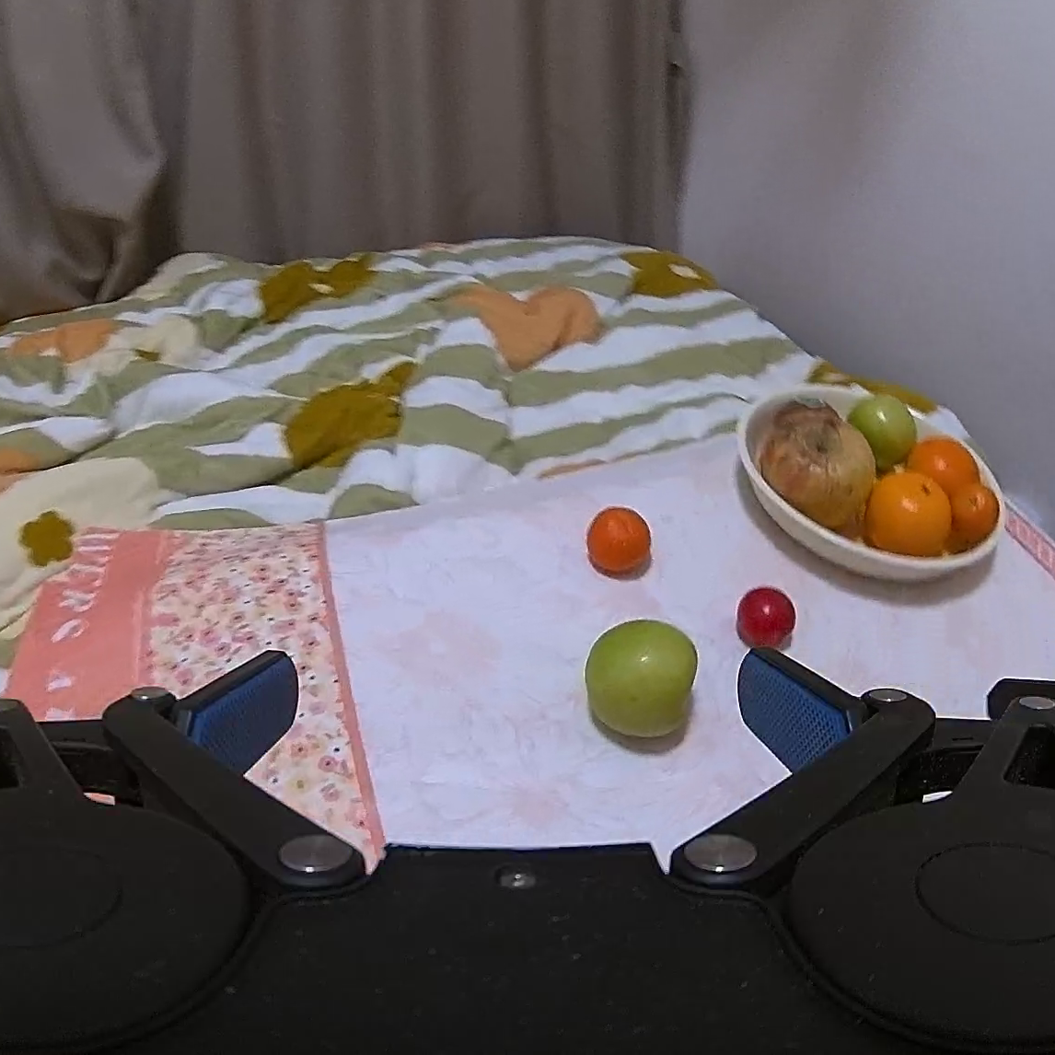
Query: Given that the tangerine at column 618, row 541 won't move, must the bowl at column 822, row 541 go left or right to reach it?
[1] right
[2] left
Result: [2]
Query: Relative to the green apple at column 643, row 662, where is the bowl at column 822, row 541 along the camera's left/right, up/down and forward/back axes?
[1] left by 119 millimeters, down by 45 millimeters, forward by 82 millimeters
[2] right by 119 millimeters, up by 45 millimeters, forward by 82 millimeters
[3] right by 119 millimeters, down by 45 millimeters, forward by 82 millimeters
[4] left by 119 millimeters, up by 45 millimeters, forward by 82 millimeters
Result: [2]
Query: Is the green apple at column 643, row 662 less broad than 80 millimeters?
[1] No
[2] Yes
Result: [2]
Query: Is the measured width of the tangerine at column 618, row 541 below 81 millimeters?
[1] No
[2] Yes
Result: [2]
